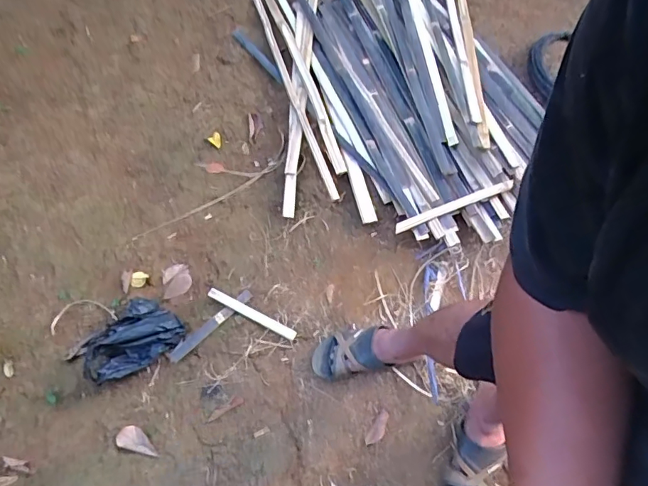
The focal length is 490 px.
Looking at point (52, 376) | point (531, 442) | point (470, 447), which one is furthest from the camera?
point (52, 376)

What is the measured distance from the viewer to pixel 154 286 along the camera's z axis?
1.287m

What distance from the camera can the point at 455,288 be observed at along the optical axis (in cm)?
126.6

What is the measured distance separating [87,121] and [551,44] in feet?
4.750

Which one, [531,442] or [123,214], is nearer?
[531,442]

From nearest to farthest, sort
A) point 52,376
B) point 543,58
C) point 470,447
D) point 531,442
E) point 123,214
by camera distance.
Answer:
1. point 531,442
2. point 470,447
3. point 52,376
4. point 123,214
5. point 543,58

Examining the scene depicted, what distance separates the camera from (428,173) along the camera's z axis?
132.2 cm

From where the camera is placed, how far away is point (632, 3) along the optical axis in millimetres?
194

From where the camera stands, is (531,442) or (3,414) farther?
(3,414)

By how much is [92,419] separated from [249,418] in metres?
0.367

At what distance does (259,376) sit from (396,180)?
2.018ft

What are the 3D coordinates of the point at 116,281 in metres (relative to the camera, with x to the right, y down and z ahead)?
(-0.550, 0.102, 1.298)

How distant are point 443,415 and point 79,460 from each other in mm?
830

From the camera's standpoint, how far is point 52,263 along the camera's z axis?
131.2cm

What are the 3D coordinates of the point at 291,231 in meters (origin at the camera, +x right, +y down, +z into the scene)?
(-0.087, -0.030, 1.316)

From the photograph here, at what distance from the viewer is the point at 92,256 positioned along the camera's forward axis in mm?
1314

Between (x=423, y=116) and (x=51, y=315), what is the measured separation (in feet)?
3.742

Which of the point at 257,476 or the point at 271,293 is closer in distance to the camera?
the point at 257,476

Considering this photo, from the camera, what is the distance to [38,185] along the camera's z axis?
54.69 inches

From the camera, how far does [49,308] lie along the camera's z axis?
4.173 feet

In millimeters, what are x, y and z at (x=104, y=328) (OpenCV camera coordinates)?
(-541, 211, 1211)

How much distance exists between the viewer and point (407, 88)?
1.436 m

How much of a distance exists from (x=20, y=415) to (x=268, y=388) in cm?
59.9
